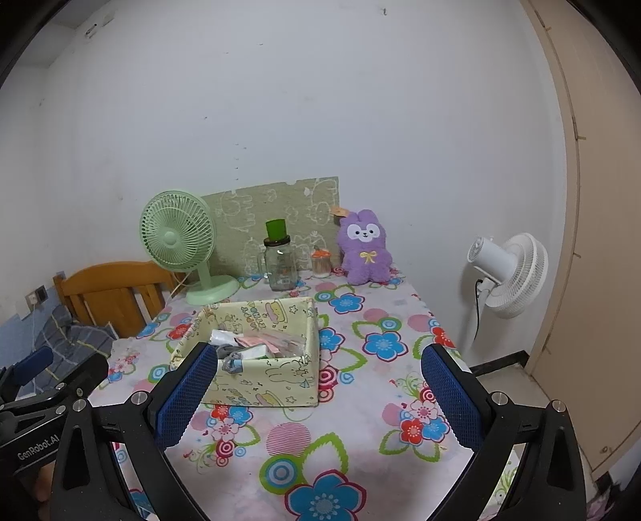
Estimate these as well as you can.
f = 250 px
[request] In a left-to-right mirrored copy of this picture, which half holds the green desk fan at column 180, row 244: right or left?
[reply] right
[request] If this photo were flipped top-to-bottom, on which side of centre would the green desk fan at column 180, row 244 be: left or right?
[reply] left
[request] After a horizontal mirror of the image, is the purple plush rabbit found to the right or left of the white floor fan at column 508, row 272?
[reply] right
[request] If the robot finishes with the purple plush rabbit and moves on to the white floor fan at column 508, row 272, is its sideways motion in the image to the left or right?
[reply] right
